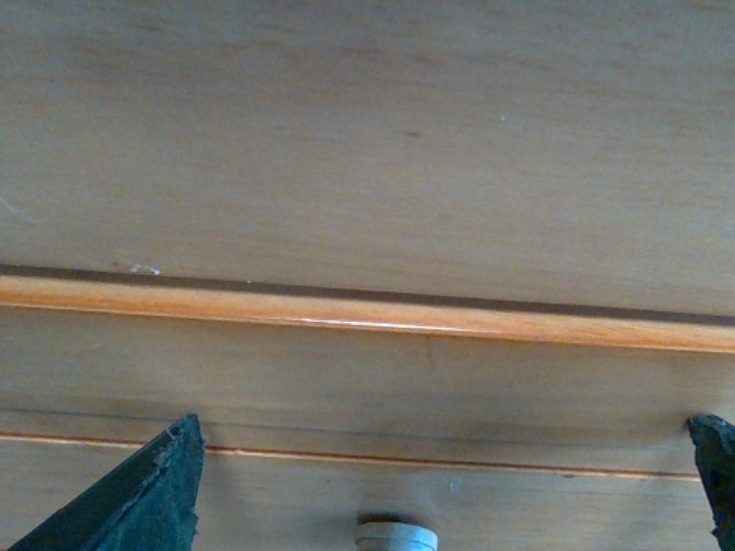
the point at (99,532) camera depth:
7.1 centimeters
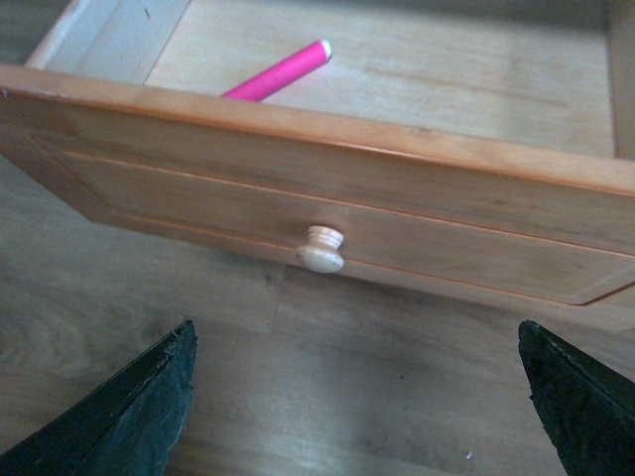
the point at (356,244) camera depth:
21.0 centimeters
